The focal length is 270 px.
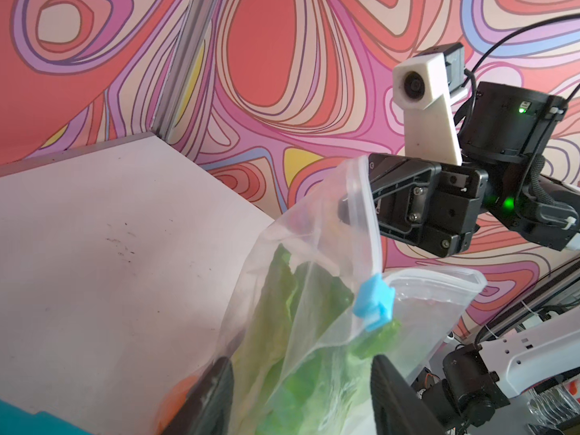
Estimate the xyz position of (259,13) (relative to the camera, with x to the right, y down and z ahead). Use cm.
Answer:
(-6.2, -39.7, 56.3)

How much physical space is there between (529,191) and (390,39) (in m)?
0.409

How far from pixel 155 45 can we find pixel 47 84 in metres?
0.218

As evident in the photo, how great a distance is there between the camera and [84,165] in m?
0.466

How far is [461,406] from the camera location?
38.5 cm

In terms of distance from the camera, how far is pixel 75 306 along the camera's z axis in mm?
310

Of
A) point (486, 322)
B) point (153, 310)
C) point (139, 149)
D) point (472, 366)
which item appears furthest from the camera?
point (486, 322)

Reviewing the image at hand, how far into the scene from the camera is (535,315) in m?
0.653

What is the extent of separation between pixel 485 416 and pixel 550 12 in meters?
0.645

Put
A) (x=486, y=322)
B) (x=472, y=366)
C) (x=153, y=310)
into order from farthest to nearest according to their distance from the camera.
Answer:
1. (x=486, y=322)
2. (x=472, y=366)
3. (x=153, y=310)

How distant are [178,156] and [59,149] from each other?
0.689ft

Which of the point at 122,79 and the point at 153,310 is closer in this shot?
the point at 153,310

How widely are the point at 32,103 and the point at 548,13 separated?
0.849 m

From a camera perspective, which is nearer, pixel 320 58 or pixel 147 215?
pixel 147 215

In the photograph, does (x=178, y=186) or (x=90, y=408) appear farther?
(x=178, y=186)

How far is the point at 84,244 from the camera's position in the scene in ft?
1.207

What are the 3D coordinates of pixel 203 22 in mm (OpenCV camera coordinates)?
(-184, -393, 588)

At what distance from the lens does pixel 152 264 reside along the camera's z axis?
1.309 feet

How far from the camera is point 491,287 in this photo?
26.90 inches

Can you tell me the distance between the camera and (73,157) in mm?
465

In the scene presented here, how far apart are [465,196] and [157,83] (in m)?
0.655

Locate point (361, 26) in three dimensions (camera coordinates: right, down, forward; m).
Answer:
(0.143, -0.353, 0.525)

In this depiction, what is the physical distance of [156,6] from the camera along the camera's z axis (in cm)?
49.9
